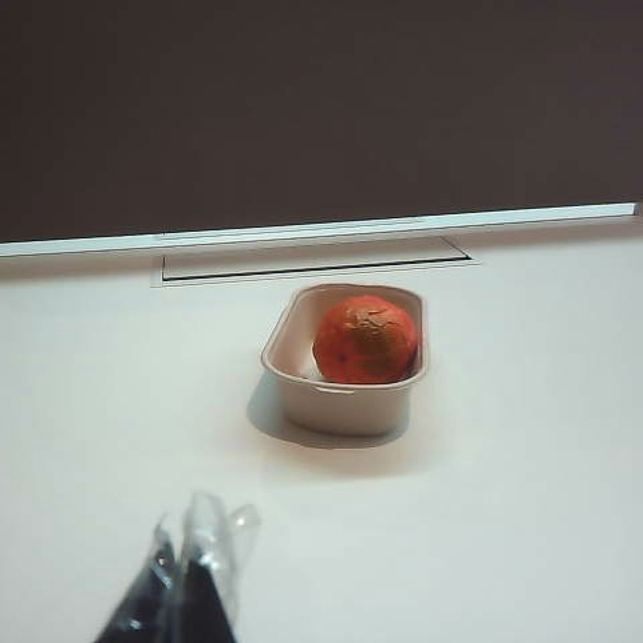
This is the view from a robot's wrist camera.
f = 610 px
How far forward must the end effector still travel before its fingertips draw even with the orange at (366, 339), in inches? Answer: 11.7
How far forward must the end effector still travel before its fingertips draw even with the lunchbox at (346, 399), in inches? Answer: 9.8
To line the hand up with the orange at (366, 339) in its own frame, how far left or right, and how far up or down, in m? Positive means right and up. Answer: 0.096, -0.134
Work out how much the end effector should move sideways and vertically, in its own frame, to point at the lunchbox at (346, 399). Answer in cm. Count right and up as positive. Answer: 7.6, -14.9
